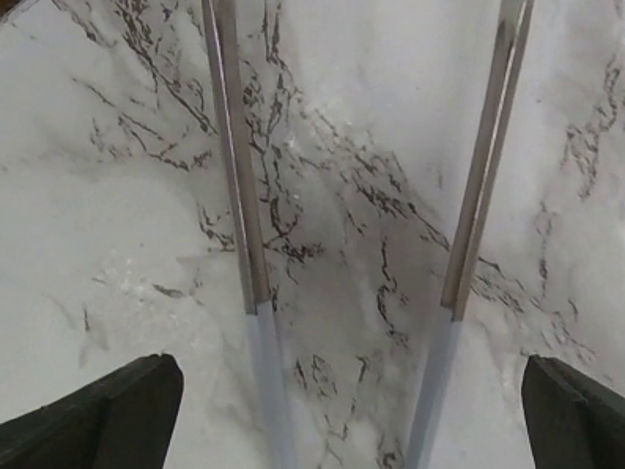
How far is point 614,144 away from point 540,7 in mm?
46

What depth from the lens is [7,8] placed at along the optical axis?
8.19 inches

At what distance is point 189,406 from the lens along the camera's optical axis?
197mm

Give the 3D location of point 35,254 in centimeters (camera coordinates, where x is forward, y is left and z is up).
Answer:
(19.8, 8.4, -0.7)

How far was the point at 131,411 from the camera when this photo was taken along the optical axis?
0.124m

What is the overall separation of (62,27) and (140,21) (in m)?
0.023

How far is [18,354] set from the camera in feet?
0.658

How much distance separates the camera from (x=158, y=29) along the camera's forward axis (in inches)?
7.55

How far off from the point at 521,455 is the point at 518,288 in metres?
0.055

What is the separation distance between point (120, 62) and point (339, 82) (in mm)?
65

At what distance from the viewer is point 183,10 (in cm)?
19.1

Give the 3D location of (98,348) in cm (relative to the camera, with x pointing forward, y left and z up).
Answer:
(19.8, 6.7, -3.6)

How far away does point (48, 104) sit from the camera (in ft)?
0.642

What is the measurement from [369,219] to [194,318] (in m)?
0.062

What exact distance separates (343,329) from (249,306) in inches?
1.19

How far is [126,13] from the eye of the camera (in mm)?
192

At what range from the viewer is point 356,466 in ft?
0.634

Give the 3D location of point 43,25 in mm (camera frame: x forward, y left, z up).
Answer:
(195, 78, 60)
